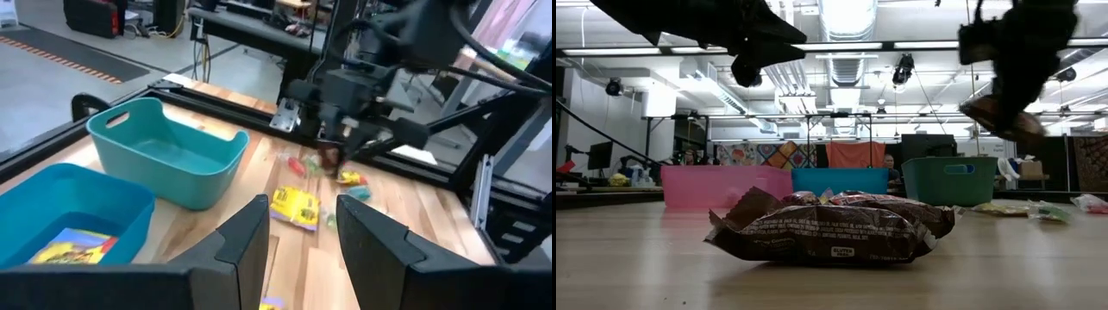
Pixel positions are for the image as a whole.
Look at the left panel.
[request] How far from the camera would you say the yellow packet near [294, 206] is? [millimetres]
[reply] That's 441 millimetres.
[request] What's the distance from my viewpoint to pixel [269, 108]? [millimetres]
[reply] Roughly 729 millimetres from the viewpoint.
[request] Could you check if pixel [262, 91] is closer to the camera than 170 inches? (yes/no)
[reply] Yes
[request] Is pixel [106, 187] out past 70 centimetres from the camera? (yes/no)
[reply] No
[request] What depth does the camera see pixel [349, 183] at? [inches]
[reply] It's about 21.3 inches away.
